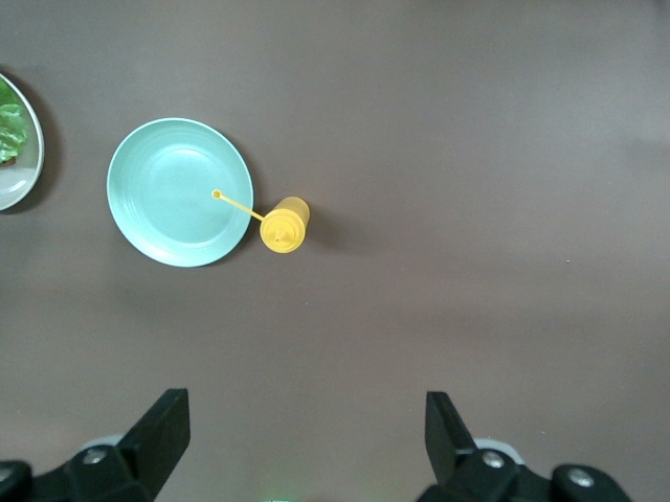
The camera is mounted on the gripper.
### Estimate the camera's range to pixel (x=248, y=382).
1: 29.6 cm
2: 13.9 cm
3: 62.8 cm
3: 62.8 cm

### Using depth, how far is pixel (x=30, y=56) from pixel (x=520, y=310)?
1: 121.0 cm
2: 29.6 cm
3: 47.4 cm
4: 75.7 cm
4: 75.7 cm

### camera to pixel (x=66, y=310) distance pls
1: 96.5 cm
2: 60.9 cm
2: 60.9 cm

### For this image, is the camera closer to pixel (x=30, y=56) or not, when compared with pixel (x=226, y=483)?
1: No
2: Yes
2: Yes

### Depth check: which is nearer the camera, pixel (x=534, y=119) or pixel (x=648, y=432)?
1: pixel (x=648, y=432)
2: pixel (x=534, y=119)
2: pixel (x=534, y=119)

### How far from pixel (x=66, y=310) is pixel (x=248, y=382)?
1: 29.7 cm
2: 131.7 cm
3: 62.5 cm
1: 29.7 cm

